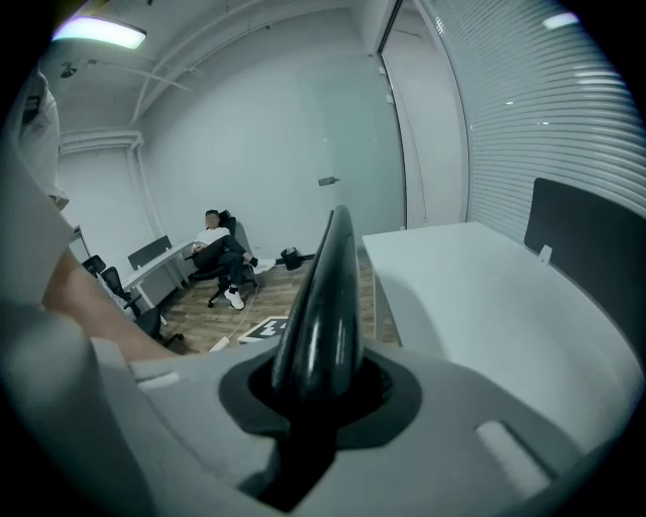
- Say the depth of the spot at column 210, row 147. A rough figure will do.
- That's 1.5 m.
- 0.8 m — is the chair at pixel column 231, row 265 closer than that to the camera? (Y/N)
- N
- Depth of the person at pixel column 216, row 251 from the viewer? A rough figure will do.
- Maybe 1.4 m.
